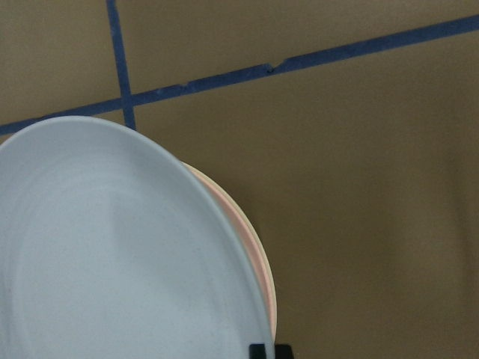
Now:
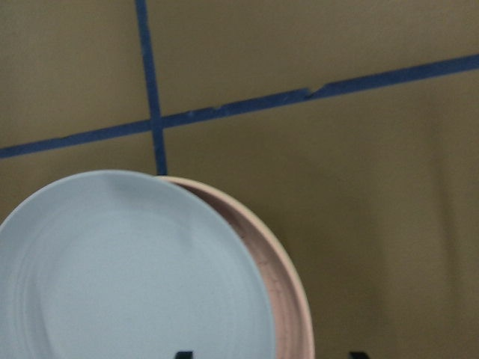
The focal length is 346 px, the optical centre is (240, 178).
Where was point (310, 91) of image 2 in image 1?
[271, 66]
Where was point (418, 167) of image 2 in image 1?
[373, 137]
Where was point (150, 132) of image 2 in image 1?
[121, 110]
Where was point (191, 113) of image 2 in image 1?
[159, 90]
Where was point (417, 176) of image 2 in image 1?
[372, 146]
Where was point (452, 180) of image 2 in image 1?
[405, 149]
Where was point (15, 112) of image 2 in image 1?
out of view
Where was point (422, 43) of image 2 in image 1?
[376, 16]
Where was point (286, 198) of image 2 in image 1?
[250, 171]
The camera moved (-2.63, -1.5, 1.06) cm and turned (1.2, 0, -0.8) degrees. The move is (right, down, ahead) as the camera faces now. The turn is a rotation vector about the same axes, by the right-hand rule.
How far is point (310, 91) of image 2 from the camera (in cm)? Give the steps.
In image 1: (271, 66)
Lens distortion: small
Without the rotation = (271, 66) rotated by (-1.2, 0, 0.8) degrees = (272, 74)
Parallax in x = 272 - 310 = -38 px
Pixels from centre = 272 - 240 = 32 px
Depth = (focal length * move right - pixels from centre * move ahead) / parallax = (346 * (-2.63) - 32 * 1.06) / (-38) = (-909.98 - 33.92) / (-38) = -943.9 / (-38) = 24.8 cm
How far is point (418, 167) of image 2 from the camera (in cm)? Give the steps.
In image 1: (373, 137)
Lens distortion: small
Without the rotation = (373, 137) rotated by (-1.2, 0, 0.8) degrees = (373, 146)
Parallax in x = 373 - 418 = -45 px
Pixels from centre = 373 - 240 = 133 px
Depth = (focal length * move right - pixels from centre * move ahead) / parallax = (346 * (-2.63) - 133 * 1.06) / (-45) = (-909.98 - 140.98) / (-45) = -1050.96 / (-45) = 23.4 cm
